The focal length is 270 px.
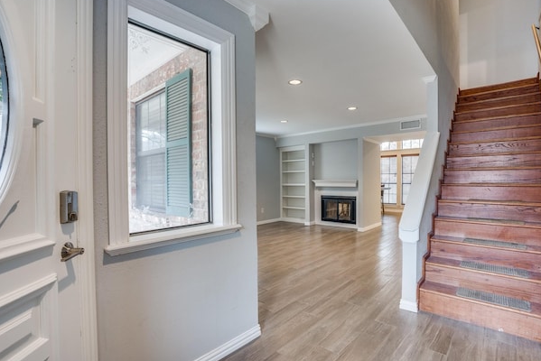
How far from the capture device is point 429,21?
2.78 metres

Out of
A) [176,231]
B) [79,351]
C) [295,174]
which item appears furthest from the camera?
[295,174]

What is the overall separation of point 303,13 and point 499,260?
263cm

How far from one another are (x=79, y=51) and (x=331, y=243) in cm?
452

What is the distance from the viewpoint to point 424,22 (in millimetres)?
2573

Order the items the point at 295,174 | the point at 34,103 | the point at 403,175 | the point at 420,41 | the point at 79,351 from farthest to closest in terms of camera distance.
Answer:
the point at 403,175 > the point at 295,174 > the point at 420,41 > the point at 79,351 > the point at 34,103

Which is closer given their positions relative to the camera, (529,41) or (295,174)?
(529,41)

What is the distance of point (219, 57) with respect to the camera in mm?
1733

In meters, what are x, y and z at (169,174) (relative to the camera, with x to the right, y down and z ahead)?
(-0.67, -0.04, 1.81)

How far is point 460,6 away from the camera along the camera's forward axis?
5580mm

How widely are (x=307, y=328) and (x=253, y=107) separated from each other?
67.9 inches

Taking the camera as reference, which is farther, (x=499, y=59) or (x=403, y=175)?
(x=403, y=175)

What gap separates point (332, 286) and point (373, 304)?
510 mm

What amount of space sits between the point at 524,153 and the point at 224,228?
11.1ft

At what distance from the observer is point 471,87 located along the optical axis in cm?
541

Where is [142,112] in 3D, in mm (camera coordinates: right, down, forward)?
(-807, -429, 1721)

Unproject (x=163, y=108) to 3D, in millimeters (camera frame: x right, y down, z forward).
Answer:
(-737, -493, 1875)

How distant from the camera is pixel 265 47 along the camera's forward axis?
7.90 ft

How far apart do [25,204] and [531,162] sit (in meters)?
4.16

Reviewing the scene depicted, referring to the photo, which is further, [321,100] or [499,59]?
[499,59]

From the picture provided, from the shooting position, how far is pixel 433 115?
307cm

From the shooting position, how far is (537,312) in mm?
1920

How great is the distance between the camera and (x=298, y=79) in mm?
3192
